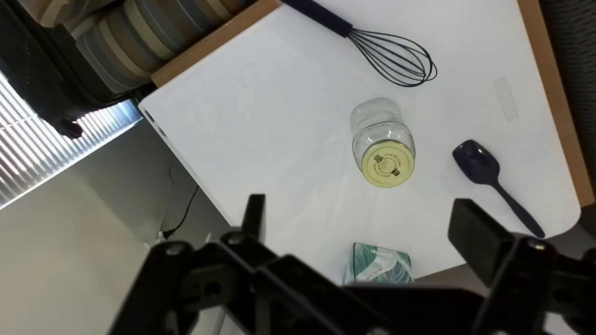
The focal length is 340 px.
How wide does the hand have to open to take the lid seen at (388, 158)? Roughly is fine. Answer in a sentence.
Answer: The lid seen at (388, 158) is approximately 7 centimeters in width.
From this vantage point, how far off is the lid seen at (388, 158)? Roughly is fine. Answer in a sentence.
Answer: The z-distance from the camera to the lid seen at (388, 158) is 44 centimeters.
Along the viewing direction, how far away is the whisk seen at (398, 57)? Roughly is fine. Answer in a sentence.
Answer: The estimated depth of the whisk seen at (398, 57) from the camera is 54 centimeters.
